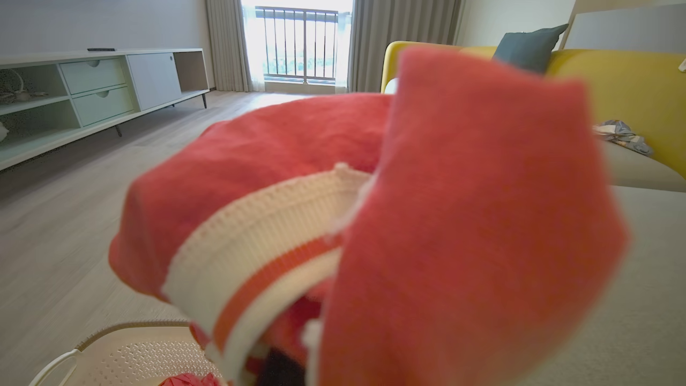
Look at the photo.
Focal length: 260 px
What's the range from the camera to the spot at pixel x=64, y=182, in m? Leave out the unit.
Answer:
1.18
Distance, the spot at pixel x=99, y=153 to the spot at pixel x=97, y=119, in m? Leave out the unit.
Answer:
0.23
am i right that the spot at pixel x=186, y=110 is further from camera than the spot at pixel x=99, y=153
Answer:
Yes.
